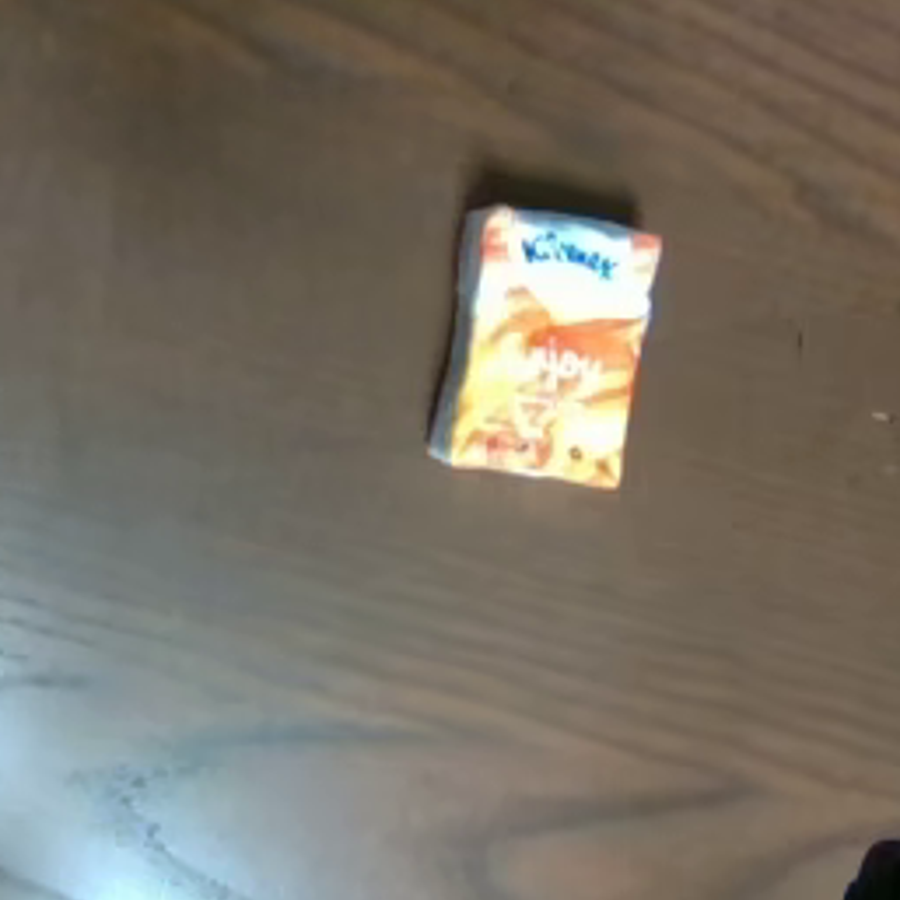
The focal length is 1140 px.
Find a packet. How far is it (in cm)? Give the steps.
Location: (558, 271)
Edges: (524, 474), (567, 219)
Size in the image = sqrt((567 - 524)**2 + (474 - 219)**2) = 259 px
Physical size ~ 7.1 cm
Depth = focal length * physical size / size in the image = 1140 * 7.1 / 259 = 31.3 cm
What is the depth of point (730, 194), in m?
0.347
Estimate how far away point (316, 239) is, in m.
0.329
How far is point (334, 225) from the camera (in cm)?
32.9
